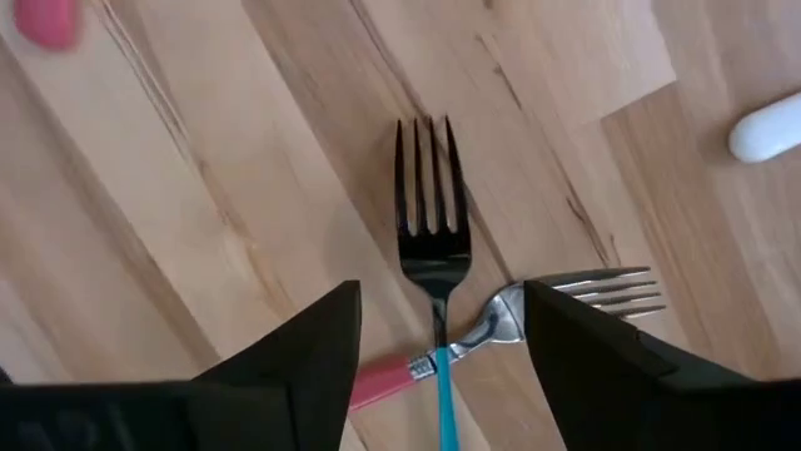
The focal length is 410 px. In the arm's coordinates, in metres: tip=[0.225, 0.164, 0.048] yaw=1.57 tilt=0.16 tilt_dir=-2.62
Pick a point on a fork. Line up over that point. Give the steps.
Fork: pixel (432, 251)
Spot straight below the gripper: (445, 249)
Offset right in the image ≈ -0.005 m
Offset up in the image ≈ -0.001 m
Image right, in the arm's axes = (cos(yaw), sin(yaw)) = (cos(1.57), sin(1.57)) = (0.001, 1.000)
Image up, in the arm's axes = (-sin(yaw), cos(yaw)) = (-1.000, 0.001)
Move = offset right × image right + offset up × image up = -0.005 × (0.001, 1.000) + (-0.001) × (-1.000, 0.001) = (0.001, -0.005) m
New position = tip + move = (0.225, 0.164) + (0.001, -0.005) = (0.226, 0.159) m
Distance to move = √(0.001² + (-0.005)²) = 0.005 m
Lined up to begin with (within 0.02 m)? 0.005 < 0.02, so yes
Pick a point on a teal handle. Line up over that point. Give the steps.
Teal handle: pixel (446, 409)
Spot straight below the gripper: (445, 249)
Offset right in the image ≈ 0.002 m
Offset up in the image ≈ -0.077 m
Image right, in the arm's axes = (cos(yaw), sin(yaw)) = (cos(1.57), sin(1.57)) = (0.001, 1.000)
Image up, in the arm's axes = (-sin(yaw), cos(yaw)) = (-1.000, 0.001)
Move = offset right × image right + offset up × image up = 0.002 × (0.001, 1.000) + (-0.077) × (-1.000, 0.001) = (0.077, 0.002) m
New position = tip + move = (0.225, 0.164) + (0.077, 0.002) = (0.302, 0.166) m
Distance to move = √(0.077² + 0.002²) = 0.077 m
Lined up to begin with (within 0.02 m)? 0.077 ≥ 0.02, so no
